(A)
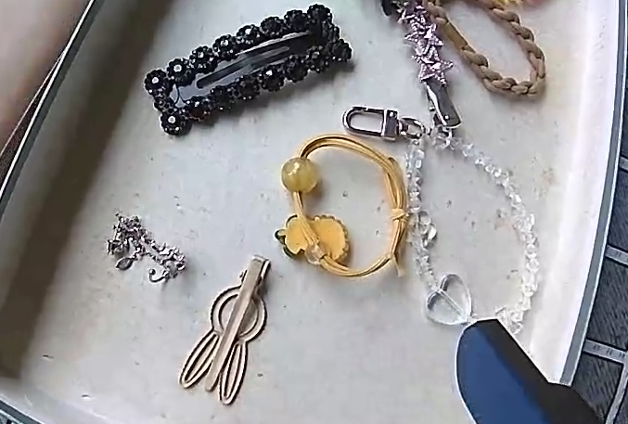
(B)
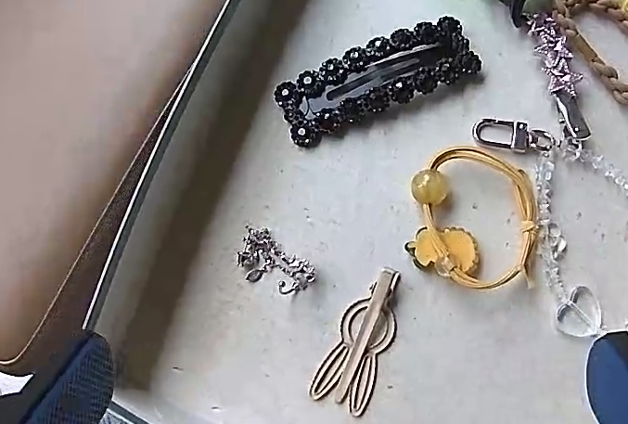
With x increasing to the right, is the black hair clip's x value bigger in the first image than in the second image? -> No.
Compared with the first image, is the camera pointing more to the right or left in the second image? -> Left.
